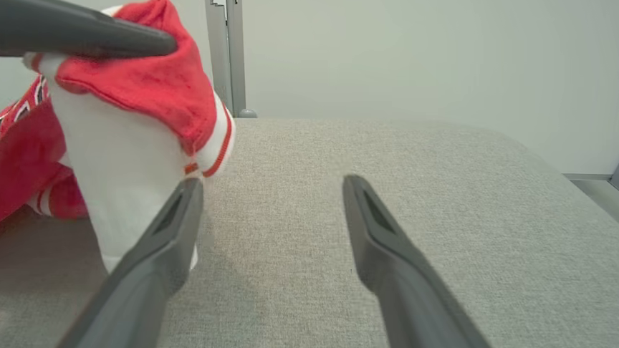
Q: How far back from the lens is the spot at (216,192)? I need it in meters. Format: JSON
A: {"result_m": 0.31}
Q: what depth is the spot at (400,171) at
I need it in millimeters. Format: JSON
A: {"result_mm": 376}
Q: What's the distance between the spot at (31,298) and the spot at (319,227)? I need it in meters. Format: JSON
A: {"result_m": 0.21}
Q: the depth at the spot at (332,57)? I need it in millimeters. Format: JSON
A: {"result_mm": 741}
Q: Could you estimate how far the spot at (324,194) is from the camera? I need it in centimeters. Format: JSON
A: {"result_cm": 33}
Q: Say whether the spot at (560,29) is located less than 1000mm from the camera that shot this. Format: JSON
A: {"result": true}
